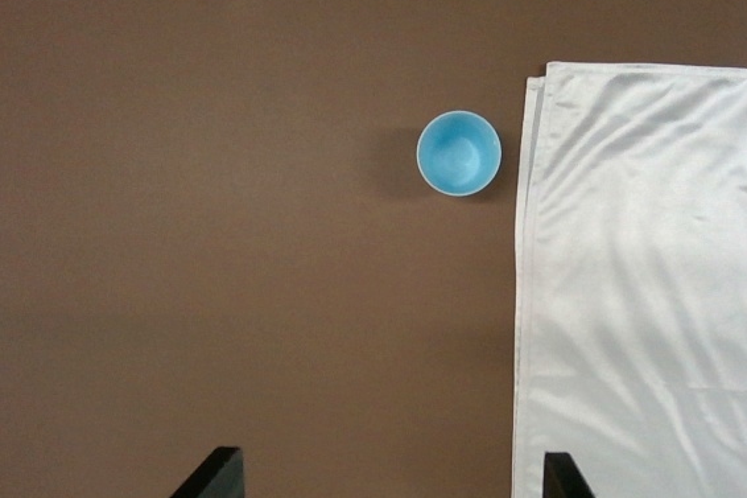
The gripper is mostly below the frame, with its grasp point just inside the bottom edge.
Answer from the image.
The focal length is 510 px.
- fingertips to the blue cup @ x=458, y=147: 42.8 cm
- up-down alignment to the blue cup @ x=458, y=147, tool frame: 17.0 cm up
